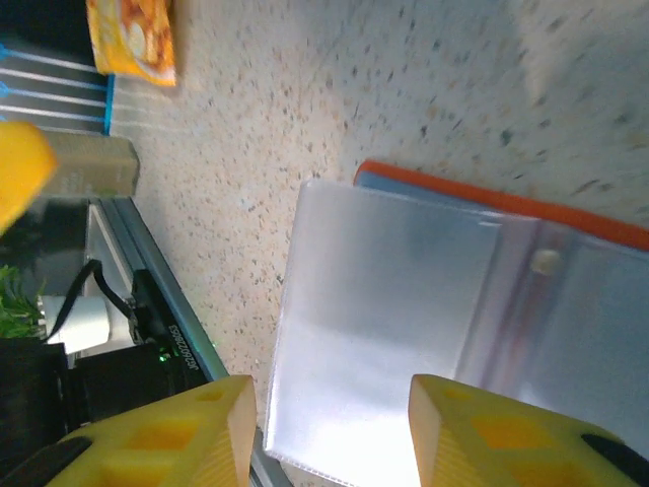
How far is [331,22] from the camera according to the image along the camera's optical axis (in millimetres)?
158

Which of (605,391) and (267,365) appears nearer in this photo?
(605,391)

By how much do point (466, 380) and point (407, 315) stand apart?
2.6 cm

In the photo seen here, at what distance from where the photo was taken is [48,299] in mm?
430

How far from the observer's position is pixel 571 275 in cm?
10.0

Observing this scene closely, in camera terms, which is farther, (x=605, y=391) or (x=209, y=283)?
(x=209, y=283)

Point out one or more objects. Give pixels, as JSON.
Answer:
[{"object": "clear pocket leaf", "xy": [374, 335]}]

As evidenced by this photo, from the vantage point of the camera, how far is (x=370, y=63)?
145 millimetres

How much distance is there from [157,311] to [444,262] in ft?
0.837

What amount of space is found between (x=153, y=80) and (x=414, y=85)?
0.668ft

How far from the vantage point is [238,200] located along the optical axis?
0.732 ft

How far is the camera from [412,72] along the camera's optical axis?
13.2 centimetres

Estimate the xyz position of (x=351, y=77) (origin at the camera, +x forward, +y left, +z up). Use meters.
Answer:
(0.152, -0.010, 0.065)

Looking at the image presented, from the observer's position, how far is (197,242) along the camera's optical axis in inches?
10.56

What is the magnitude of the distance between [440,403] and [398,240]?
0.206ft

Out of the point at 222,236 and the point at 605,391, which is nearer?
the point at 605,391

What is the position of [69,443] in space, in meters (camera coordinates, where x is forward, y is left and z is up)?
(0.063, 0.041, -0.031)

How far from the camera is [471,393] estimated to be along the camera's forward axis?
0.078 meters
